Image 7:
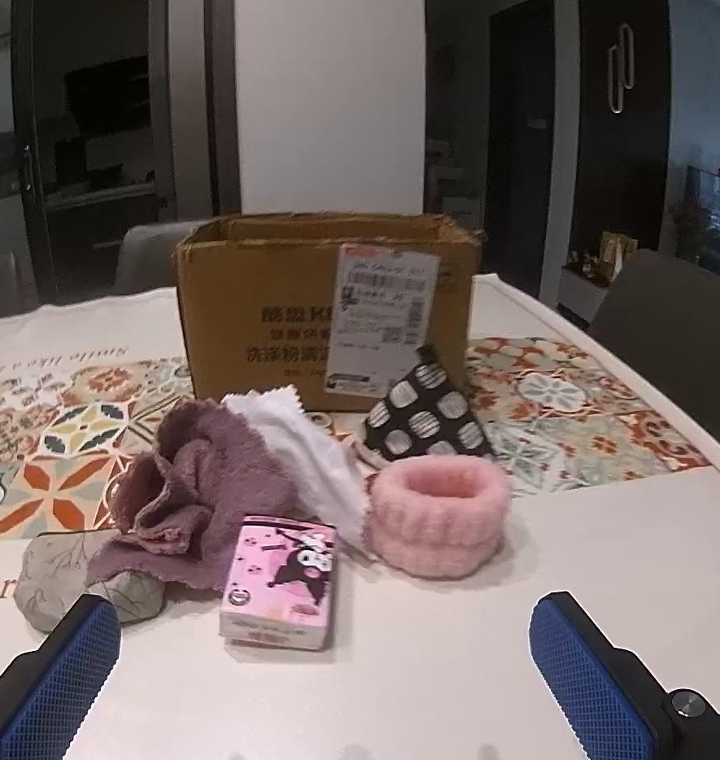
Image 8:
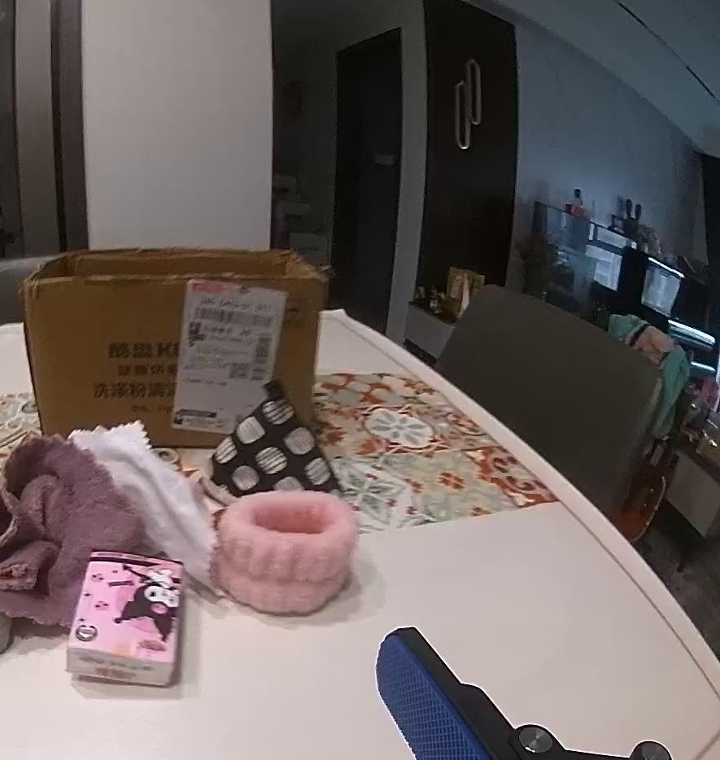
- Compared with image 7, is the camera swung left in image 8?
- No.
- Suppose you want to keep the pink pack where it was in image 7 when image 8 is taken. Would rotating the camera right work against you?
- Yes.
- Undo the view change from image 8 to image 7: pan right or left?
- Right.
